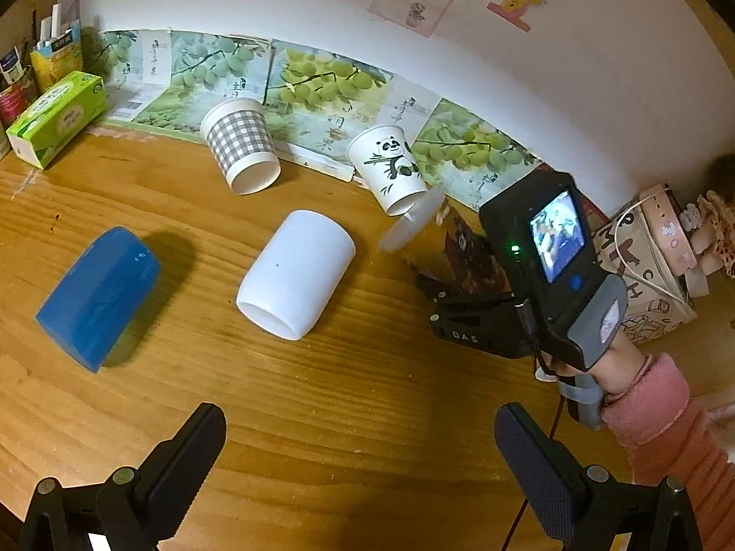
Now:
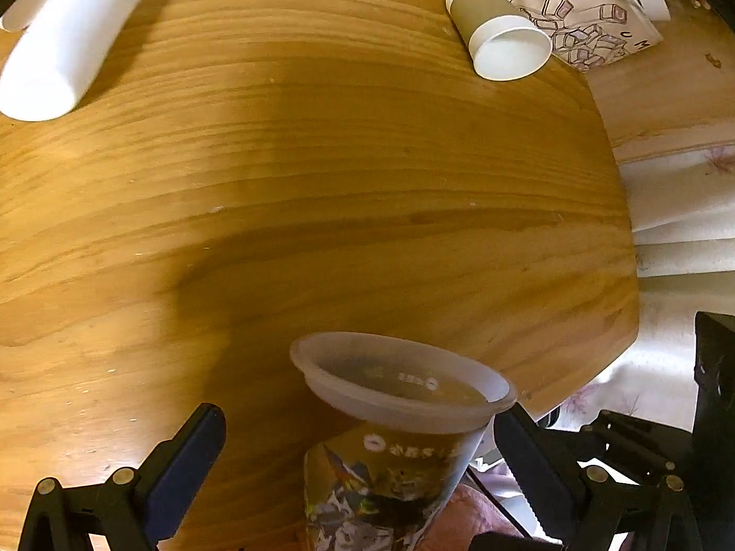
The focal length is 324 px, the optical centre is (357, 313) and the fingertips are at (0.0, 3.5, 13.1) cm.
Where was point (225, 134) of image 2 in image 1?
[375, 406]
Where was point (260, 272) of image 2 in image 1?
[367, 492]
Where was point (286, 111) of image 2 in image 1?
[410, 401]
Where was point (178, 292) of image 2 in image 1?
[320, 487]
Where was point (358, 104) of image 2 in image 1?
[450, 404]
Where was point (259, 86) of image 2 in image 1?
[401, 378]
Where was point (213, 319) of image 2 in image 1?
[332, 507]
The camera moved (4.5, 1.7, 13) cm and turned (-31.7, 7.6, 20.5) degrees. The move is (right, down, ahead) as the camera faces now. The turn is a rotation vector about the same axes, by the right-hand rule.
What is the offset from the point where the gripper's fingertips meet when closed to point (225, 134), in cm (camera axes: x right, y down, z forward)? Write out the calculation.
In image 1: (375, 406)
Lens distortion: too large to triangulate
Depth ≈ 13.2 cm
Right of the camera ≈ -6.5 cm
Down from the camera ≈ -8.8 cm
From the fingertips = (right, down, depth) - fingertips = (-6.5, -8.8, 13.2) - (0.0, 3.5, 13.1) = (-6.5, -12.3, 0.1) cm
Is that point where the fingertips would close? no
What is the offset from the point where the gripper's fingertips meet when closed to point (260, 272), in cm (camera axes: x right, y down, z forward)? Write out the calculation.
In image 1: (367, 492)
Lens distortion: too large to triangulate
Depth ≈ 14.4 cm
Right of the camera = (x - centre x) × depth / focal length = (260 - 357) × 14.4 / 324 = -4.3 cm
Down from the camera = (y - centre y) × depth / focal length = (272 - 313) × 14.4 / 324 = -1.8 cm
From the fingertips = (right, down, depth) - fingertips = (-4.3, -1.8, 14.4) - (0.0, 3.5, 13.1) = (-4.3, -5.3, 1.3) cm
Is that point where the fingertips would close? no
